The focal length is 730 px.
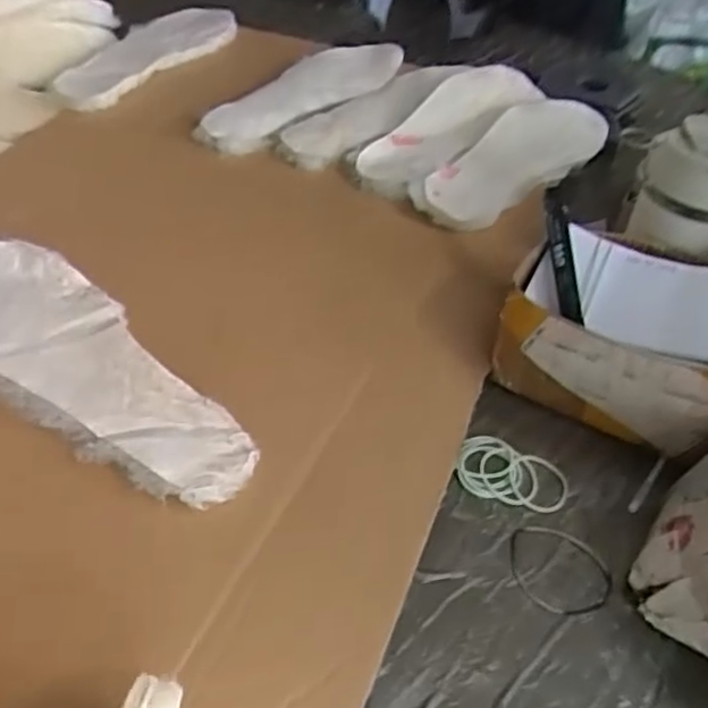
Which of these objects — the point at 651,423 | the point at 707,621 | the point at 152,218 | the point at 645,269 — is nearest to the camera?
the point at 707,621

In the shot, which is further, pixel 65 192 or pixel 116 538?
pixel 65 192

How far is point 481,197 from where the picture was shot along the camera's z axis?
0.664m

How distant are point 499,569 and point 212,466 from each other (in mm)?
185

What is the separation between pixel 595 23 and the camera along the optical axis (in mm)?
1235

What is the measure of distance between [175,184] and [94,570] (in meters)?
0.407

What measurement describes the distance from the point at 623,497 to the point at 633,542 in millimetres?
35

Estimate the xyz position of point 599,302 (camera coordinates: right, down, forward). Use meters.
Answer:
(0.178, -0.037, 0.526)

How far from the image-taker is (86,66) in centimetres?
80.7

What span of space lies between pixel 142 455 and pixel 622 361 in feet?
1.000

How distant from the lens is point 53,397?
18.47 inches

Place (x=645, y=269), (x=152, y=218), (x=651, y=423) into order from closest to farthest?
1. (x=651, y=423)
2. (x=645, y=269)
3. (x=152, y=218)

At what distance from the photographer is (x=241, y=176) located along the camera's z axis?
713mm

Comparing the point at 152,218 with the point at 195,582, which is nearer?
the point at 195,582

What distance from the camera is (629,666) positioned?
399 mm

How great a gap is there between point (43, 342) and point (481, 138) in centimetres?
45.4

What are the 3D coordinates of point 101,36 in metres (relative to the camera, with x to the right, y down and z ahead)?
(-0.302, -0.380, 0.870)

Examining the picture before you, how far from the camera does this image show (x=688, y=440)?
47.9cm

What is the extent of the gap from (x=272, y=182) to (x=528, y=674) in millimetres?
492

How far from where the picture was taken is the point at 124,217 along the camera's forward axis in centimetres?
66.7

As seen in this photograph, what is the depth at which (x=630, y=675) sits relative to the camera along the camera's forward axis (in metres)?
0.395

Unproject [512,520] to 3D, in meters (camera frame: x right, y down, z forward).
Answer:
(0.102, 0.107, 0.466)

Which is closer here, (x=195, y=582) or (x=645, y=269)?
(x=195, y=582)
